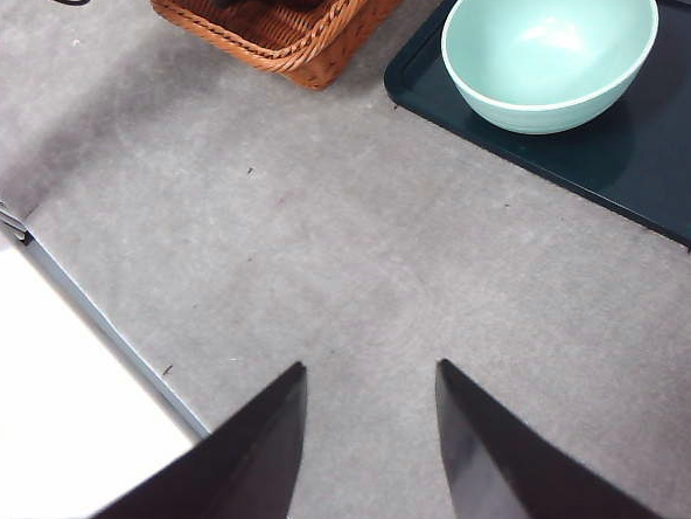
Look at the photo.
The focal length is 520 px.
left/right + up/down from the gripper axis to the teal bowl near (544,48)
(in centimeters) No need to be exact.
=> The sideways and vertical offset from the gripper's axis to the teal bowl near (544,48) is 12 cm to the right and 7 cm up.
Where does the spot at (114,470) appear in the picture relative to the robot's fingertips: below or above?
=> The spot at (114,470) appears below the robot's fingertips in the picture.
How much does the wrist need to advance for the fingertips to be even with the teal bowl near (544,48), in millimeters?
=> Roughly 285 mm.
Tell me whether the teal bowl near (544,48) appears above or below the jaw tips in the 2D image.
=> The teal bowl near (544,48) appears above the jaw tips in the 2D image.
